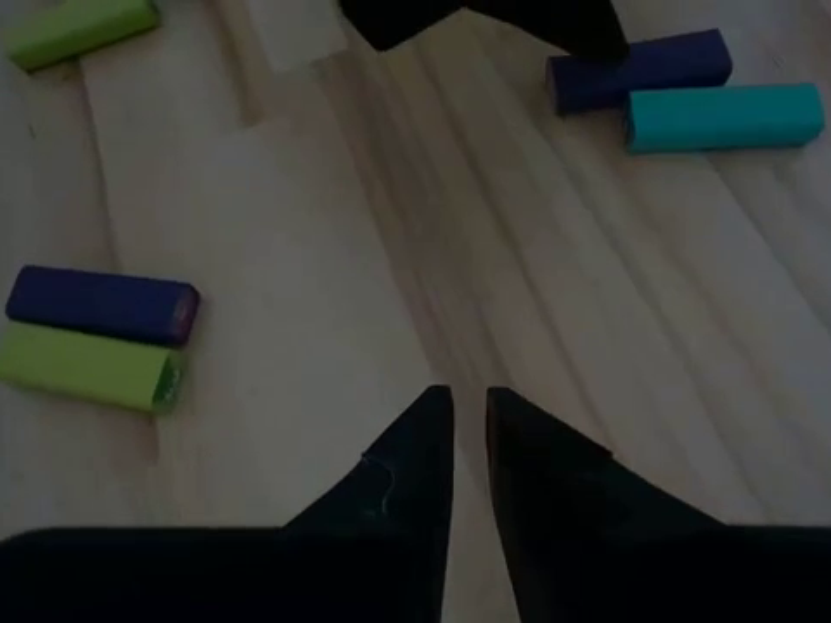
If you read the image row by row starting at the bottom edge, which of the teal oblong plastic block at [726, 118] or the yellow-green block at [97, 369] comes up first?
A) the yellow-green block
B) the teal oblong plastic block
A
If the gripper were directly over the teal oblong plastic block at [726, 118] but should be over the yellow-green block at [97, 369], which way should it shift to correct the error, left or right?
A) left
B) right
A
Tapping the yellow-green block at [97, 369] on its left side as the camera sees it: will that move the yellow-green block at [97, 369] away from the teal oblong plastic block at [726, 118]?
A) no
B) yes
A
